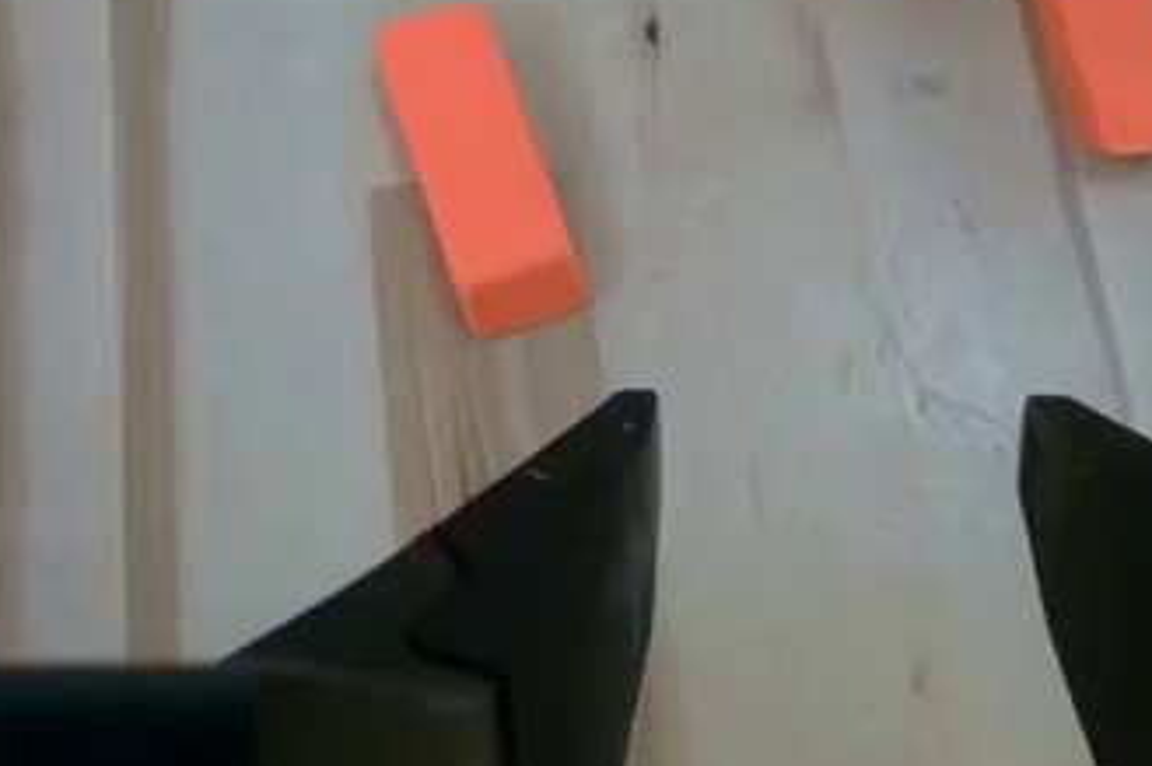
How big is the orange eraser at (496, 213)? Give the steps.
Physical span ≈ 6.0 cm
Endpoints: (429, 11), (534, 326)
Span in pixels = √((534 - 429)² + (326 - 11)²) = 332 px
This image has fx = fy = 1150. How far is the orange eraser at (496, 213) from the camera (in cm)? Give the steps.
Distance from the camera = focal length · physical span / span in pixels = 1150 · 6.0 / 332 = 20.8 cm
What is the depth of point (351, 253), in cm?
20.3
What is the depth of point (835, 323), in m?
0.208
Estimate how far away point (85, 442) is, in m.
0.190
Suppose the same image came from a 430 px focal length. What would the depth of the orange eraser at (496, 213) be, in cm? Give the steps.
Distance from the camera = focal length · physical span / span in pixels = 430 · 6.0 / 332 = 7.8 cm
